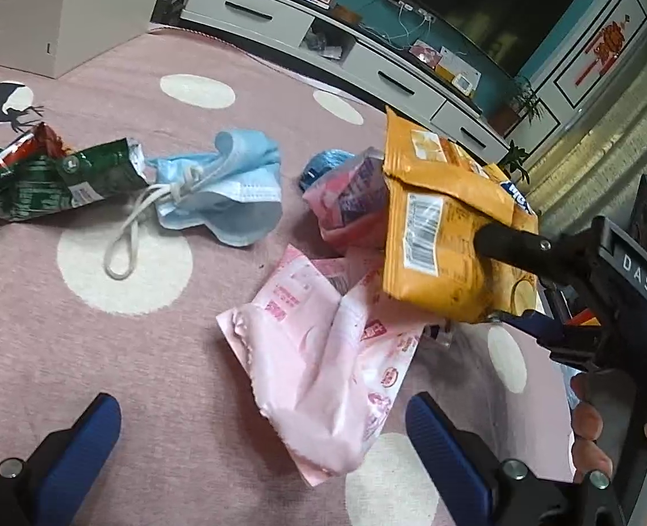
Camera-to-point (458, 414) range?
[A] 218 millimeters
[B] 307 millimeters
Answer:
[A] 218 millimeters
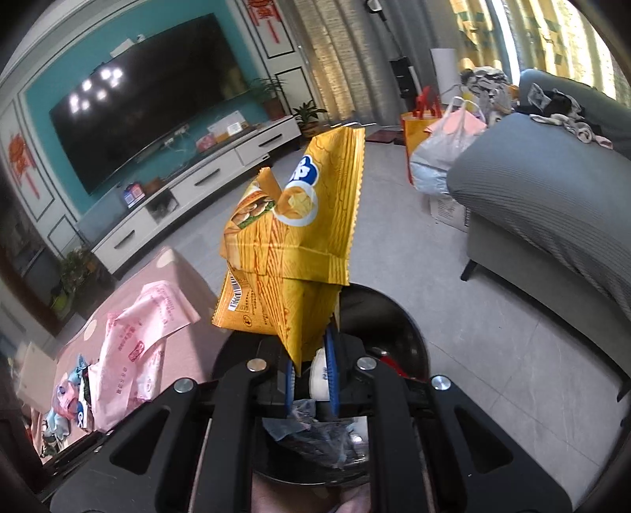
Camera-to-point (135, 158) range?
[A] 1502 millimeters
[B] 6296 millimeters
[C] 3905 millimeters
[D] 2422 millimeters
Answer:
[A] 1502 millimeters
